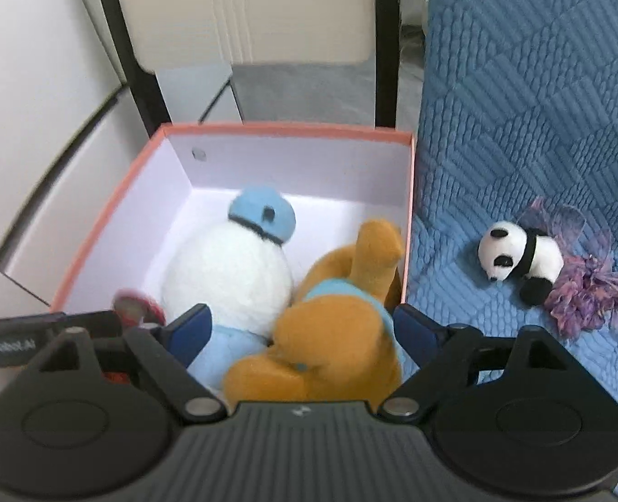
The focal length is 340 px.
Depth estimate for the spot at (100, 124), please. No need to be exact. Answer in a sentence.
The spot at (100, 124) sits 45 cm from the camera.
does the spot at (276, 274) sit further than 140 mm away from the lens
Yes.
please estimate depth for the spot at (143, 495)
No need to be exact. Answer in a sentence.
Along the camera's viewing axis, the spot at (143, 495) is 3 cm out.
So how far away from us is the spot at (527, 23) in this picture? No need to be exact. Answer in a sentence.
The z-distance from the camera to the spot at (527, 23) is 19 cm.
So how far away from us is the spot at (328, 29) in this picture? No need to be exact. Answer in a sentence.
From where the picture was taken, the spot at (328, 29) is about 28 cm away.
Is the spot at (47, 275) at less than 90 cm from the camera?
Yes.
